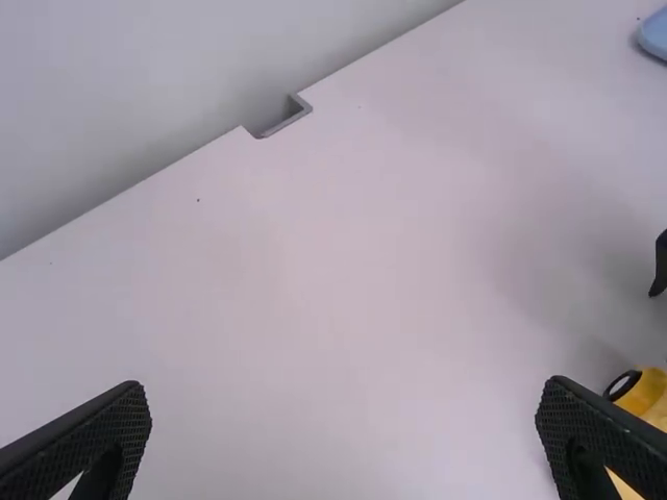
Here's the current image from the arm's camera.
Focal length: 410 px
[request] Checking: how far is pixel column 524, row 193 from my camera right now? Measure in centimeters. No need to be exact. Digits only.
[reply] 34
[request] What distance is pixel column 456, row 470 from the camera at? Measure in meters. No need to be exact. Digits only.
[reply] 0.24
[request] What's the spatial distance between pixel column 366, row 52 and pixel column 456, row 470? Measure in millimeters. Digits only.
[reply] 426
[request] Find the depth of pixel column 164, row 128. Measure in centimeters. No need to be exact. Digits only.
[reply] 36
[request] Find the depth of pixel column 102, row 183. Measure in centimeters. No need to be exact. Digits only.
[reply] 36
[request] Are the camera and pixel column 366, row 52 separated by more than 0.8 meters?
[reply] no
